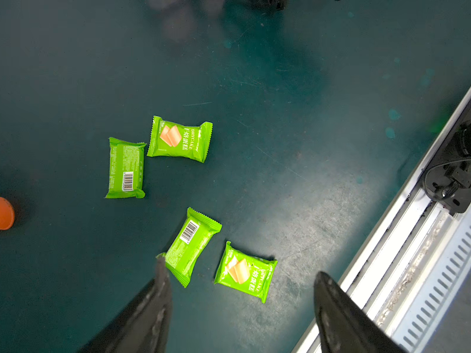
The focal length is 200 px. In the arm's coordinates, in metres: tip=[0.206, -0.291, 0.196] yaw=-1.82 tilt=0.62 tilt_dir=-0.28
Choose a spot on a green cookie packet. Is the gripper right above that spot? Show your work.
Green cookie packet: at (127, 152)
Spot straight below the gripper: (240, 229)
Offset right in the image ≈ -0.156 m
Offset up in the image ≈ 0.100 m
Image right, in the arm's axes = (cos(yaw), sin(yaw)) = (cos(-1.82), sin(-1.82)) = (-0.247, -0.969)
Image up, in the arm's axes = (-sin(yaw), cos(yaw)) = (0.969, -0.247)
Move = offset right × image right + offset up × image up = -0.156 × (-0.247, -0.969) + 0.100 × (0.969, -0.247) = (0.135, 0.126) m
New position = tip + move = (0.206, -0.291) + (0.135, 0.126) = (0.341, -0.165) m
Length of the move = √(0.135² + 0.126²) = 0.185 m
Lined up (within 0.02 m)? 0.185 ≥ 0.02, so no
